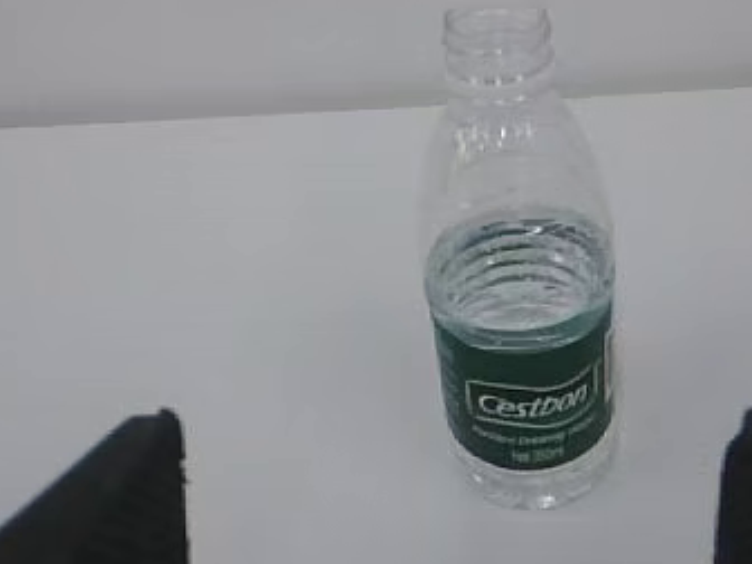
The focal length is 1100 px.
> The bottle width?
5.9 centimetres
